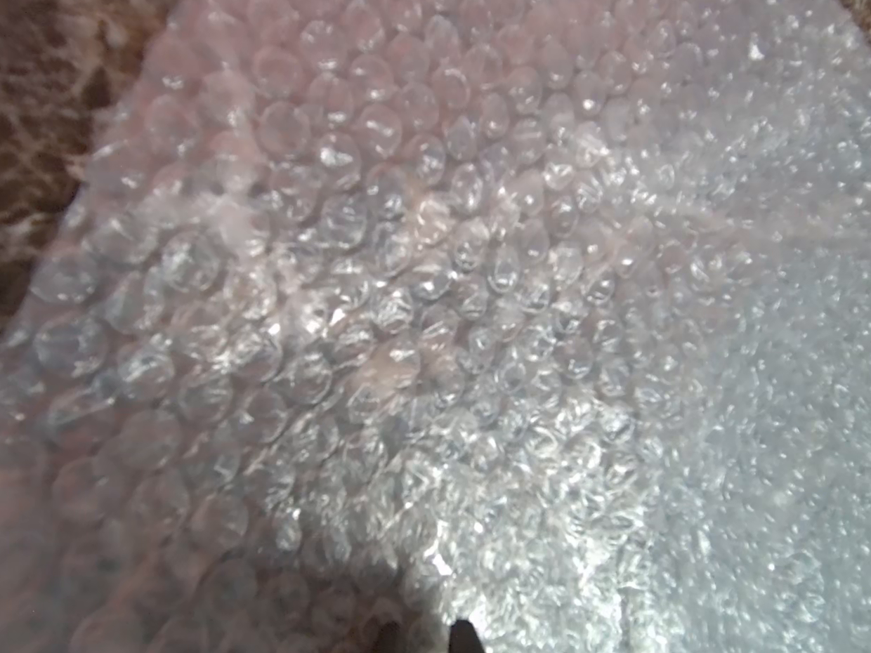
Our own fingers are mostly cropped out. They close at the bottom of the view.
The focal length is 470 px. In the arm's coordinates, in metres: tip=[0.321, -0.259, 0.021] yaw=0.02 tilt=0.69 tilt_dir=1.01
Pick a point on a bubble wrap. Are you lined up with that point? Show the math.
Bubble wrap: at (535, 313)
Where the gripper would land if lowered vertically: (416, 637)
Gap right in the picture ≈ 0.031 m
Gap up in the picture ≈ 0.066 m
Picture right, in the arm's axes = (cos(yaw), sin(yaw)) = (cos(0.02), sin(0.02)) = (1.000, 0.020)
Picture up, in the arm's axes = (-sin(yaw), cos(yaw)) = (-0.020, 1.000)
Move = gap right * picture right + gap up * picture up = 0.031 * (1.000, 0.020) + 0.066 * (-0.020, 1.000) = (0.030, 0.067) m
New position = tip + move = (0.321, -0.259) + (0.030, 0.067) = (0.351, -0.192) m
Distance to move = sqrt(0.030^2 + 0.067^2) = 0.073 m
Lined up (within 0.02 m)? 0.073 >= 0.02, so no
